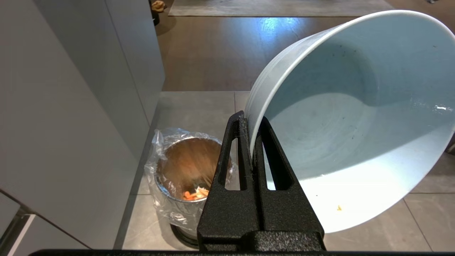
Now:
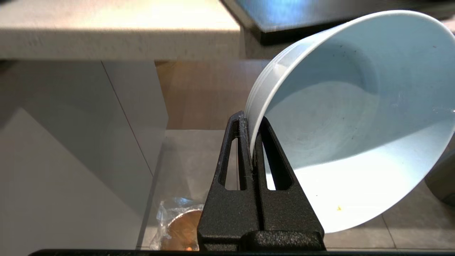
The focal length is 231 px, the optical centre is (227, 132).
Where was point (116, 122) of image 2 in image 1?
[110, 42]
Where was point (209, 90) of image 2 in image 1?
[207, 57]
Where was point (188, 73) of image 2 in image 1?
[186, 43]
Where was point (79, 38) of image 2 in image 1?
out of view
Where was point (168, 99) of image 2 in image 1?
[165, 65]
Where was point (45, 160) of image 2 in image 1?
[31, 29]
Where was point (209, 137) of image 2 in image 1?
[207, 97]
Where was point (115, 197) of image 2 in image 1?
[108, 120]
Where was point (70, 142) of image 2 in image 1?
[60, 30]
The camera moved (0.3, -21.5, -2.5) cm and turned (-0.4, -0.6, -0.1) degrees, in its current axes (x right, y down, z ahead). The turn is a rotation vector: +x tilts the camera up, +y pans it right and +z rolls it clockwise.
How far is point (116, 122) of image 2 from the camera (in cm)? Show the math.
Same point in image 1: (110, 42)
Lens distortion: small
Without the rotation = (110, 42) rotated by (0.4, 0.6, 0.1) degrees = (113, 40)
Parallax in y = 40 - 122 = -82 px
Pixels from centre = 40 - 132 = -92 px
Depth = (focal length * move down - pixels from centre * move ahead) / parallax = (231 * (-21.5) - (-92) * (-2.5)) / (-82) = (-4966.5 - 230) / (-82) = -5196.5 / (-82) = 63.4 cm
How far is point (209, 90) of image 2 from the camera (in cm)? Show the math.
Same point in image 1: (207, 57)
Lens distortion: small
Without the rotation = (207, 57) rotated by (0.4, 0.6, 0.1) degrees = (210, 55)
Parallax in y = 55 - 90 = -35 px
Pixels from centre = 55 - 132 = -77 px
Depth = (focal length * move down - pixels from centre * move ahead) / parallax = (231 * (-21.5) - (-77) * (-2.5)) / (-35) = (-4966.5 - 192.5) / (-35) = -5159 / (-35) = 147.4 cm
